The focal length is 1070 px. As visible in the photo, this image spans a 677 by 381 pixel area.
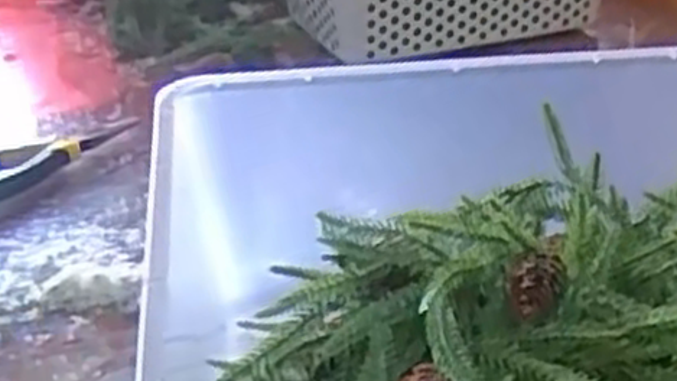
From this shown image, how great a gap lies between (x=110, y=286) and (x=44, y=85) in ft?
1.580

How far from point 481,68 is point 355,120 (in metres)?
0.071

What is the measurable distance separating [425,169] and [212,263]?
0.420 feet

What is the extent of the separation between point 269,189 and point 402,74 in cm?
9.8

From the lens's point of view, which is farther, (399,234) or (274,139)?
(274,139)

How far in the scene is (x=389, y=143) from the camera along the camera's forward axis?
0.572m

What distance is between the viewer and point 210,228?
595 millimetres

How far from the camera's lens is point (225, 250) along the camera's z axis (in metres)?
0.602

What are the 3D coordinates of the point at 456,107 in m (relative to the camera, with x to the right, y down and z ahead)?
(0.062, -0.043, 0.560)

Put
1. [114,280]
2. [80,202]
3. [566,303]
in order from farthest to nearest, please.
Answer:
[80,202], [114,280], [566,303]

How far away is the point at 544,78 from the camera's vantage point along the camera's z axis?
1.820 feet

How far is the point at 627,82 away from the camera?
0.562m

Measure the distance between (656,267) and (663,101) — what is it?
12.1cm

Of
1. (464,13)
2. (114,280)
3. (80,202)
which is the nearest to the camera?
(114,280)

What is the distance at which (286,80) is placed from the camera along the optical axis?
0.545 metres

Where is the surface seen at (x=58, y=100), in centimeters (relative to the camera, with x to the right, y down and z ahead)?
(-27.5, -9.0, 109.4)

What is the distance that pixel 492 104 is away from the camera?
1.835ft

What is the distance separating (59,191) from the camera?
2.623 ft

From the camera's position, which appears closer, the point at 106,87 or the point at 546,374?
the point at 546,374

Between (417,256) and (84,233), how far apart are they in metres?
0.334

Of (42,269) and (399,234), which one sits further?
(42,269)

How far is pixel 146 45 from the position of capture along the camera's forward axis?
1.033 metres

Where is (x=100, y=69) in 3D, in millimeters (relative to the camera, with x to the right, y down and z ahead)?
(-222, -114, 1034)
